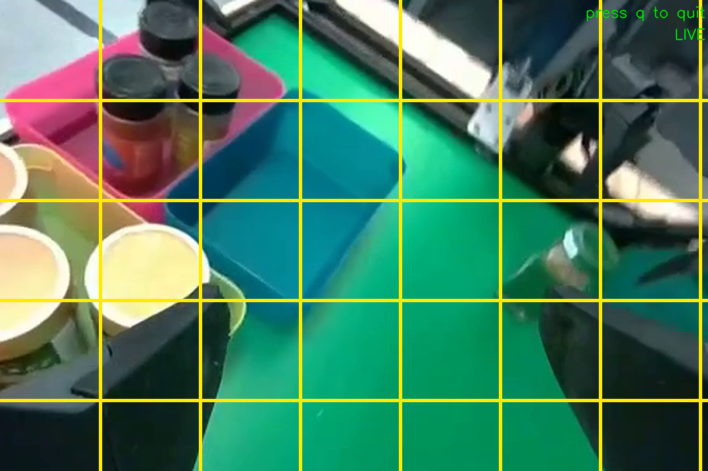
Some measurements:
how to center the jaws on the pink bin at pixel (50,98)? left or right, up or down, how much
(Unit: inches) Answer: 8.8 in to the left, then 1.2 in up
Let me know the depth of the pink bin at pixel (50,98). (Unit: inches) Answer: about 13.3 in
